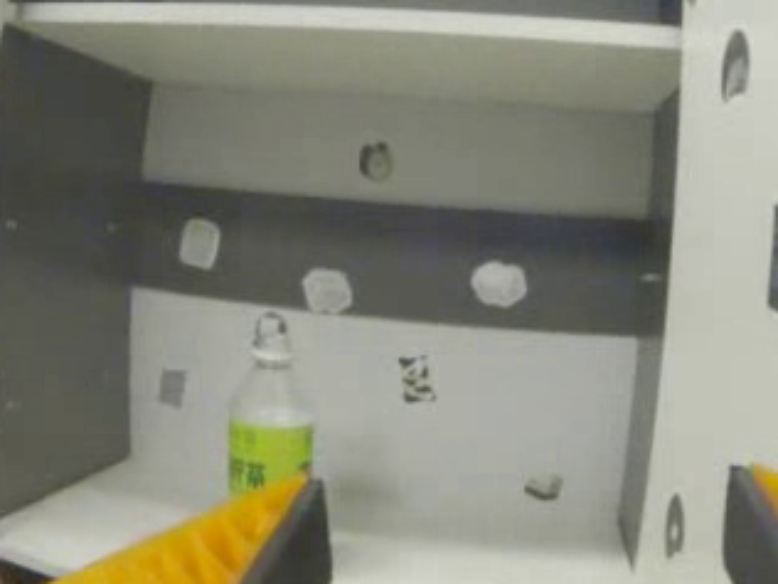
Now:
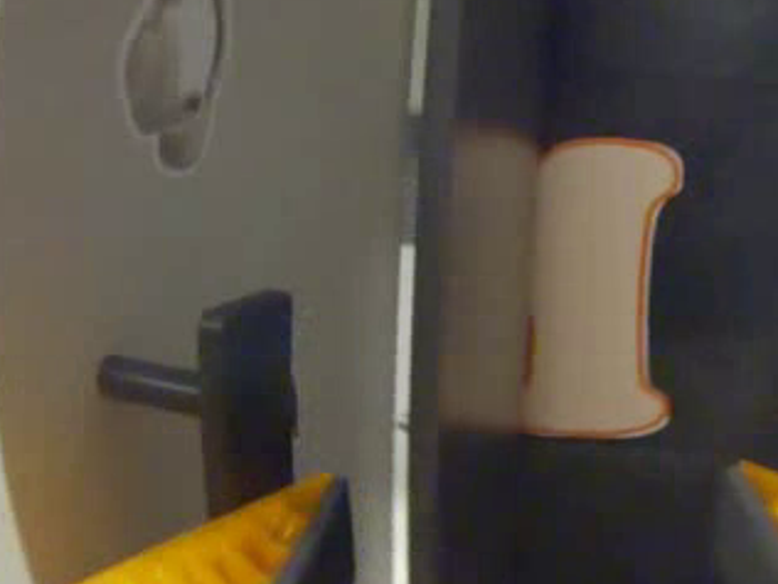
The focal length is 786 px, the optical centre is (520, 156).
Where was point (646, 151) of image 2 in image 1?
hidden
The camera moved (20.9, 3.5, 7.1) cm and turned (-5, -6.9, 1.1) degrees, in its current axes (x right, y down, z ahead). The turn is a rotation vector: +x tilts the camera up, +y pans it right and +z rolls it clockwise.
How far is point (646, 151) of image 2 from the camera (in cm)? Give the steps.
Same point in image 1: hidden, so can't triangulate
Depth by eye: about 68.5 cm
